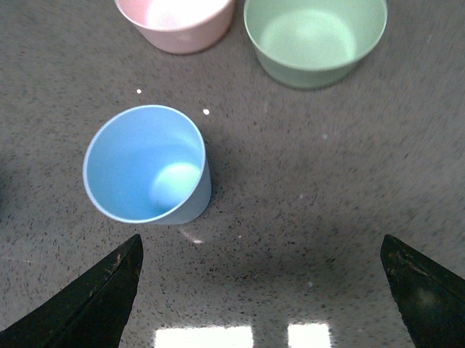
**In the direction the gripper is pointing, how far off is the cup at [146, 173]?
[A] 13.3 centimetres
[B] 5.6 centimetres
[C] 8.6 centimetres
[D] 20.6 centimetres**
A

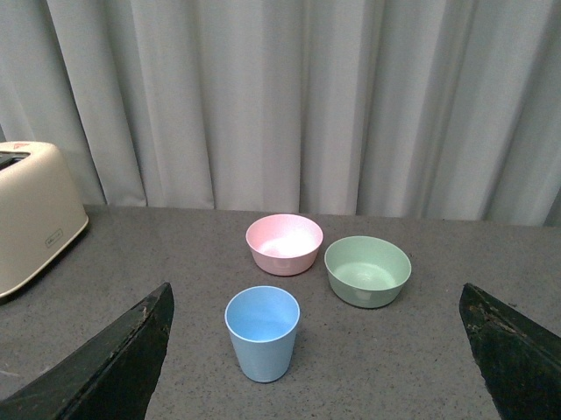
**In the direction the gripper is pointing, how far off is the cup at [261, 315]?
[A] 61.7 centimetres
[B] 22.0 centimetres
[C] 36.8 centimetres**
B

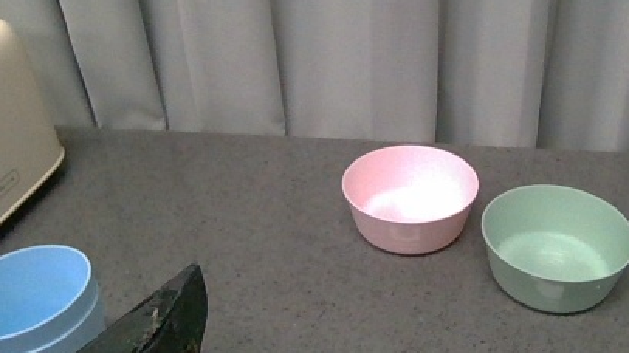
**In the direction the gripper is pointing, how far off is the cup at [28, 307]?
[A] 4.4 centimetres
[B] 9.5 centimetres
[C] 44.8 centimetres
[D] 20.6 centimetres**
D

